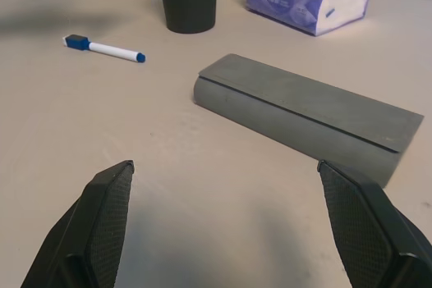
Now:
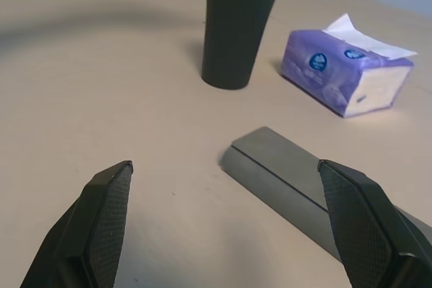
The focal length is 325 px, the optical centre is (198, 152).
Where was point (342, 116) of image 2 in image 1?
[314, 34]
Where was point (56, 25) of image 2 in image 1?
[13, 7]
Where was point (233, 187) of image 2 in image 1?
[208, 117]
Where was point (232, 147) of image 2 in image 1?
[200, 77]
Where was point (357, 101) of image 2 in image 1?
[326, 15]
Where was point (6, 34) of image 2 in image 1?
out of view
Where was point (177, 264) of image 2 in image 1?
[159, 192]
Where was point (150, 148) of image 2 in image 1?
[121, 98]
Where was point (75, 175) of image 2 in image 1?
[49, 134]
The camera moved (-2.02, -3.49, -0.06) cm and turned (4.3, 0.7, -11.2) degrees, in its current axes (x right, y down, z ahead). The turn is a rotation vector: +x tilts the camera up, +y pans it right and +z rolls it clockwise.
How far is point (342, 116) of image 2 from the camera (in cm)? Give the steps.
Match in image 1: (314, 34)
Lens distortion: small
Without the rotation = (314, 34) rotated by (-4.3, -0.7, 11.2) degrees = (325, 85)
Parallax in y = 85 − 116 = -31 px
Pixels from centre = 85 − 152 = -67 px
Depth = (focal length × move down − pixels from centre × move ahead) ÷ parallax = (325 × (-3.49) − (-67) × (-0.06)) ÷ (-31) = (-1134.25 − 4.02) ÷ (-31) = -1138.27 ÷ (-31) = 36.7 cm
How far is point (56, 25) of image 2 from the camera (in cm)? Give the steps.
Match in image 1: (13, 7)
Lens distortion: small
Without the rotation = (13, 7) rotated by (-4.3, -0.7, 11.2) degrees = (43, 2)
Parallax in y = 2 − 25 = -23 px
Pixels from centre = 2 − 152 = -150 px
Depth = (focal length × move down − pixels from centre × move ahead) ÷ parallax = (325 × (-3.49) − (-150) × (-0.06)) ÷ (-23) = (-1134.25 − 9) ÷ (-23) = -1143.25 ÷ (-23) = 49.7 cm
